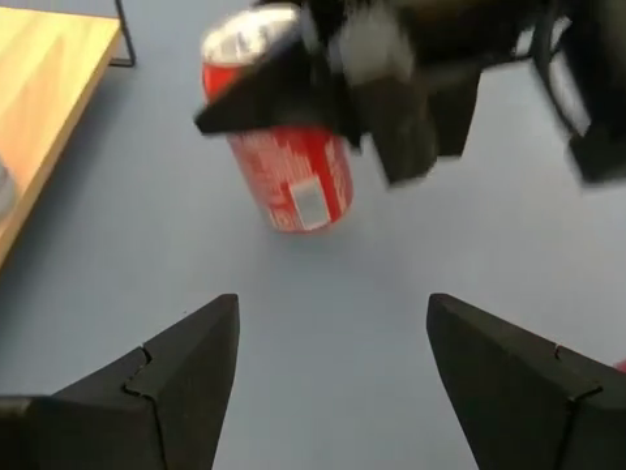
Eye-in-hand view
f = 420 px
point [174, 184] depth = 324 millimetres
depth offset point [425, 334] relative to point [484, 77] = -181 millimetres
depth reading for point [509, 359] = 73 millimetres
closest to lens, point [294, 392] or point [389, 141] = Point [389, 141]
